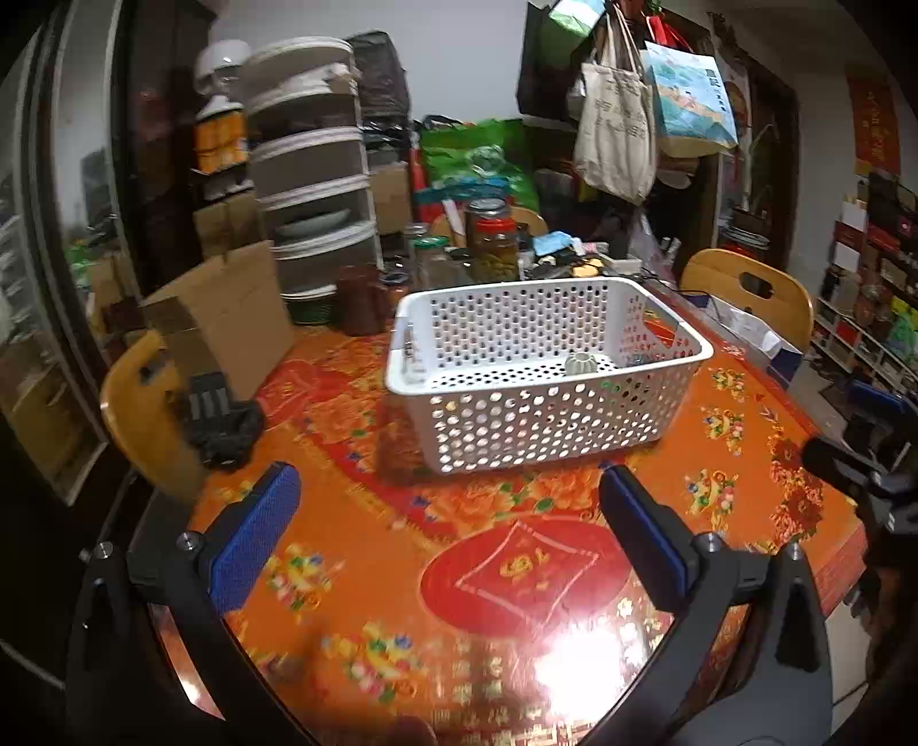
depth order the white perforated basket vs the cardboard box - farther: cardboard box
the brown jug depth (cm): 59.4
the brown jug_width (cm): 9.5
